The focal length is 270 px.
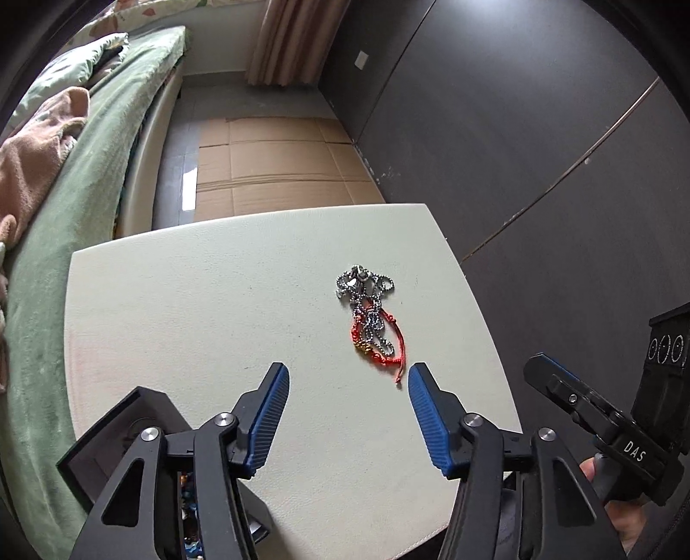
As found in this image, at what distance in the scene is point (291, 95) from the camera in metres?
1.142

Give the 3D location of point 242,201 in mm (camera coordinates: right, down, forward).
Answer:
(-339, -319, 773)

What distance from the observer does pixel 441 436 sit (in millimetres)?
73

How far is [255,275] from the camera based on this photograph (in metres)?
0.223

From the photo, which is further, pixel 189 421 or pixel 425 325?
pixel 425 325

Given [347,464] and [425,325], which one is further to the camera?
[425,325]

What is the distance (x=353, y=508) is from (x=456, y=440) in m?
0.162

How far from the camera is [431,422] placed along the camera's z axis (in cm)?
8.3

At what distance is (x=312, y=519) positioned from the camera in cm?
15.5

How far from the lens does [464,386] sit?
0.805 feet

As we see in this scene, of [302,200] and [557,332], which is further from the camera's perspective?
[302,200]

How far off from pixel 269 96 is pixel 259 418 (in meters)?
1.576

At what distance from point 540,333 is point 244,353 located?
628 mm

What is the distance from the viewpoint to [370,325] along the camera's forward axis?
0.237m

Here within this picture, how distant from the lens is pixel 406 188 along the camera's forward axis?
85.2 centimetres

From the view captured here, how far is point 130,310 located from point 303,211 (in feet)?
0.653

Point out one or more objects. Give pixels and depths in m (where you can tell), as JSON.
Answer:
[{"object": "silver ball chain", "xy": [364, 297]}, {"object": "red cord bracelet", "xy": [383, 352]}, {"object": "dark wall", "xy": [517, 129], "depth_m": 0.433}, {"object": "black jewelry box", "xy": [116, 430]}, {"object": "green cover", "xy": [73, 181]}, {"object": "white table", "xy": [195, 310], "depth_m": 0.193}]

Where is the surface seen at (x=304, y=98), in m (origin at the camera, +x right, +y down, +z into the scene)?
(-0.240, -1.128, 1.162)
